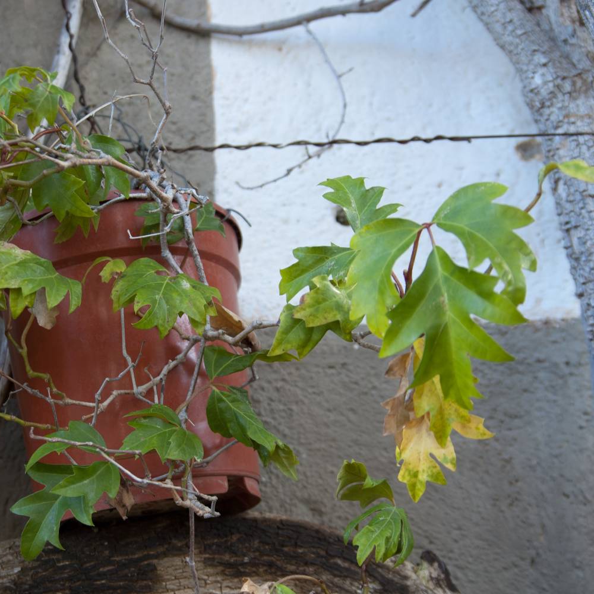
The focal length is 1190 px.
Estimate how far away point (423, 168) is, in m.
1.354
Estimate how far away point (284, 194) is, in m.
1.360
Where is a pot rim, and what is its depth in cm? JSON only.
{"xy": [116, 195], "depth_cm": 102.2}
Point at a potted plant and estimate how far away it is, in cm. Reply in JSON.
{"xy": [73, 291], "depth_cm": 92.1}
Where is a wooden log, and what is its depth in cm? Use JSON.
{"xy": [168, 567], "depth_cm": 100.8}
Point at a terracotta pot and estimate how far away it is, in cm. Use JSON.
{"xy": [102, 352], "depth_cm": 99.6}
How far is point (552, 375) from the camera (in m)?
1.237
